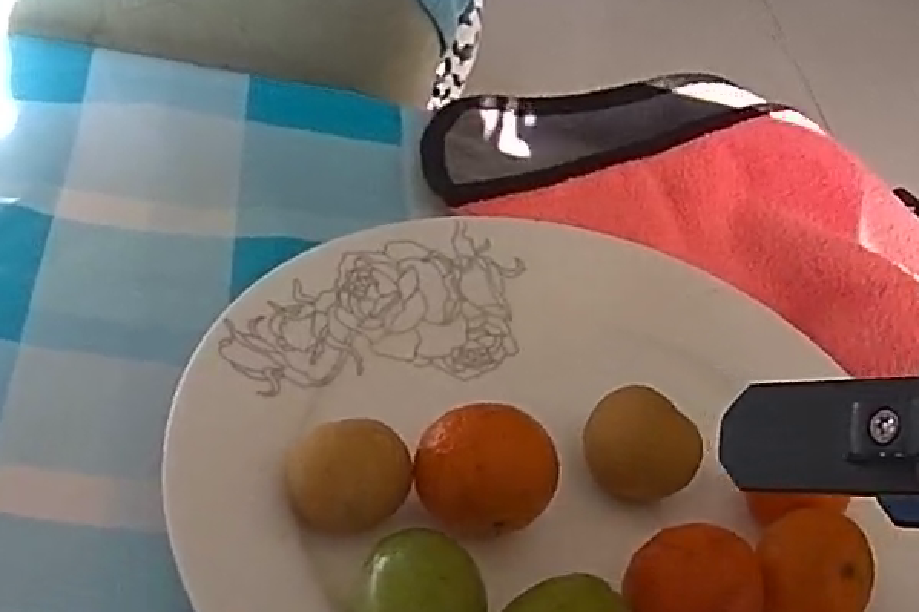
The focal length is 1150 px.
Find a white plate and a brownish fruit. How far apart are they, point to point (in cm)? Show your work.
White plate: at (415, 321), depth ~ 32.4 cm
Brownish fruit: at (637, 437), depth ~ 27.9 cm
Difference in the image plane ~ 6.1 cm
Depth difference = 32.4 - 27.9 = 4.5 cm
Distance = sqrt(difference in the image plane**2 + depth difference**2) = sqrt(6.1**2 + 4.5**2) = 7.6 cm
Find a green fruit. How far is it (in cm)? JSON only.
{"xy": [560, 597], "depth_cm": 23.8}
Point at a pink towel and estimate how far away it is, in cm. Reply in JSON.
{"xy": [764, 203], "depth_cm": 36.3}
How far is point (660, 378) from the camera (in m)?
0.323
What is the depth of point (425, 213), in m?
0.378
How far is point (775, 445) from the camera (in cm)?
19.1
